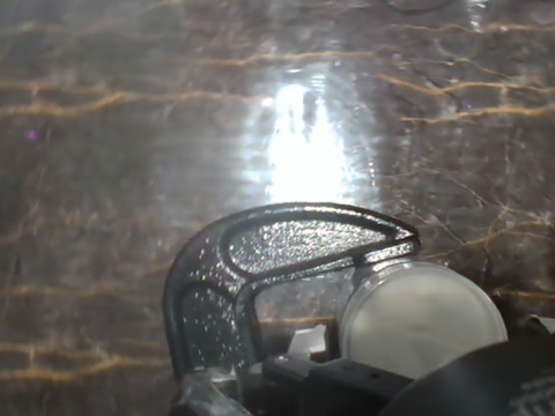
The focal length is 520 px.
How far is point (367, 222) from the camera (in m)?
0.27
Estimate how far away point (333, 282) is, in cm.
28.7
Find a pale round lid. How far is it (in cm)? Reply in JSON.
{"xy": [421, 317], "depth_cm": 21.1}
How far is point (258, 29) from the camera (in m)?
0.29
